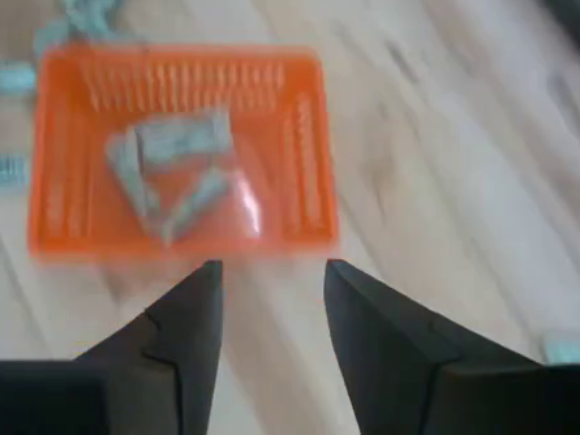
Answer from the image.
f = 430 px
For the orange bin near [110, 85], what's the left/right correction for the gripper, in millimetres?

Left: 85 millimetres

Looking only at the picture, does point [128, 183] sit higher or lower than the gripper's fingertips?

Higher

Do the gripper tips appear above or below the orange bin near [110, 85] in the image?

Below

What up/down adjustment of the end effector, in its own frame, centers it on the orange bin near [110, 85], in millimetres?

Up: 34 millimetres

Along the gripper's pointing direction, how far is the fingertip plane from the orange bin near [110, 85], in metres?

Roughly 0.163 metres

